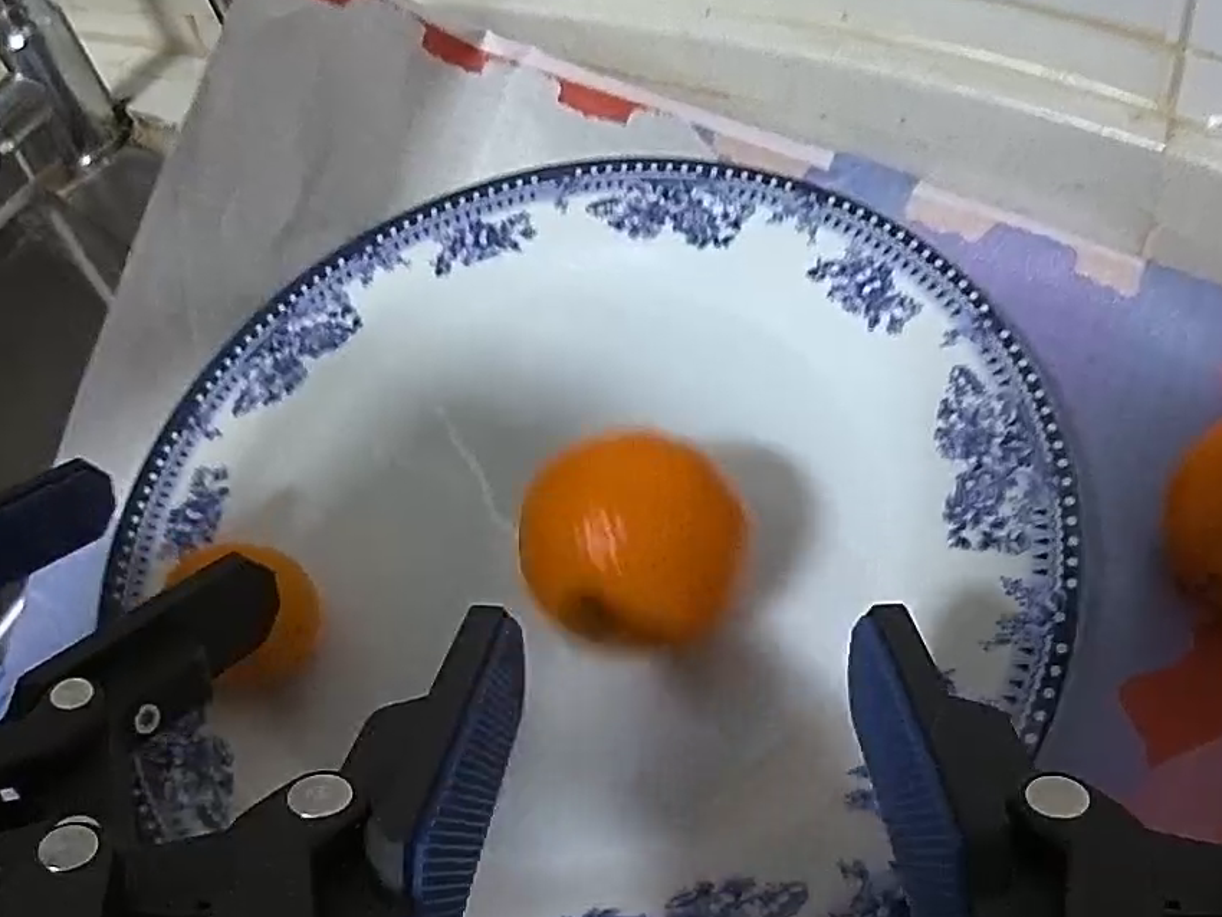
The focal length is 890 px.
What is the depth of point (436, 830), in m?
0.074
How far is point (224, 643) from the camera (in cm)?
13.6
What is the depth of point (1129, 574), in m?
0.159
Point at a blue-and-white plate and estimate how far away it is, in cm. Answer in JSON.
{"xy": [685, 863], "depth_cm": 13.4}
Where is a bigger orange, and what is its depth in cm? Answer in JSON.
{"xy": [628, 519], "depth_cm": 15.0}
